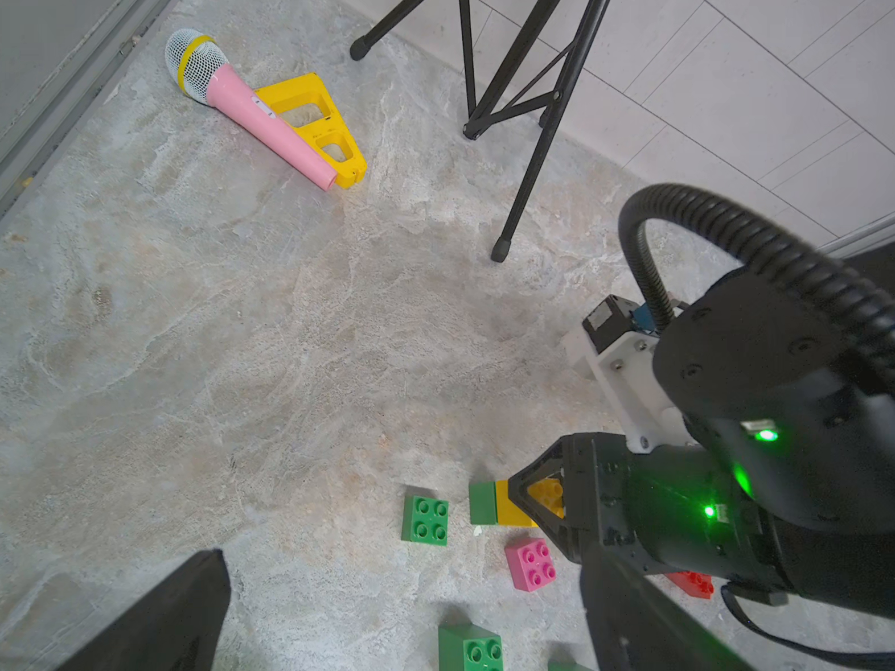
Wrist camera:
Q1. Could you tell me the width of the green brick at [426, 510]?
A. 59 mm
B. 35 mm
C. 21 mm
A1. B.

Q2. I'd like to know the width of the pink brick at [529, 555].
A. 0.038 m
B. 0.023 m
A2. A.

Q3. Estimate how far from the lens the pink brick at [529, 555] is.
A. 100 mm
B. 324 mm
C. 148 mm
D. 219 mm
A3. B.

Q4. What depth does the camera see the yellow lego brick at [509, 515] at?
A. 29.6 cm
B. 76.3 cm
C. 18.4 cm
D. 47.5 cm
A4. A.

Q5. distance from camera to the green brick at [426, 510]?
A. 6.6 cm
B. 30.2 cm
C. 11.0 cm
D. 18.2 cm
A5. B.

